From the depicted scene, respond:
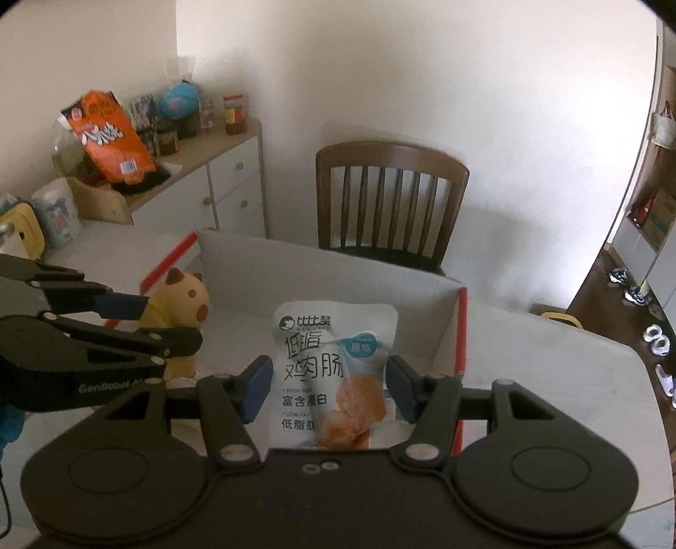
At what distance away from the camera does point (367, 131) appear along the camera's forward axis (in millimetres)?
876

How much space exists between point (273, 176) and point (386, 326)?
1.035 metres

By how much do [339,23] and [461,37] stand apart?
0.348 metres

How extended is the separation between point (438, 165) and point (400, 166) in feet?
0.365

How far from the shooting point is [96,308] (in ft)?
0.535

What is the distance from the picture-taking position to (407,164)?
2.779ft

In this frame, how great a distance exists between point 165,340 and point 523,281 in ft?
3.942

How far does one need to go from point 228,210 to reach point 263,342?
683 millimetres

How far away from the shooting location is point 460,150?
32.51 inches

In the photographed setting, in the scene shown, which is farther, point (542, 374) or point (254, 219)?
point (254, 219)

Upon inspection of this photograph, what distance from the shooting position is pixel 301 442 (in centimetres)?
12.7

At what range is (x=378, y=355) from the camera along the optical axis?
0.145 m

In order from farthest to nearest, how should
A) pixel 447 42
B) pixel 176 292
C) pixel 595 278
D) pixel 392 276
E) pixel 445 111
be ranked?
1. pixel 595 278
2. pixel 445 111
3. pixel 447 42
4. pixel 392 276
5. pixel 176 292

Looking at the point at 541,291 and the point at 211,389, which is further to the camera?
the point at 541,291

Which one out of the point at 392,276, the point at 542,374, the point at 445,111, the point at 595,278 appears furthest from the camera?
the point at 595,278

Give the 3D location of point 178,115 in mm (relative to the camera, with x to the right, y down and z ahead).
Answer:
(-508, -581, 849)

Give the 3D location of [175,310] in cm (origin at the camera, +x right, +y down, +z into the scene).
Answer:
(-9.9, 1.3, 18.4)

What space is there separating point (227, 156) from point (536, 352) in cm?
87.3

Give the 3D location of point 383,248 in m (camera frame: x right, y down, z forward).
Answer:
(0.180, -0.138, 1.049)

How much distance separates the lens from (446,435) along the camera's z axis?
0.202ft

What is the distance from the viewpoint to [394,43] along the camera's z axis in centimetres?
67.1

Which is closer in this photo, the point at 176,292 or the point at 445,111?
the point at 176,292

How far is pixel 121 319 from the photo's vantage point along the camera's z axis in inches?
7.18
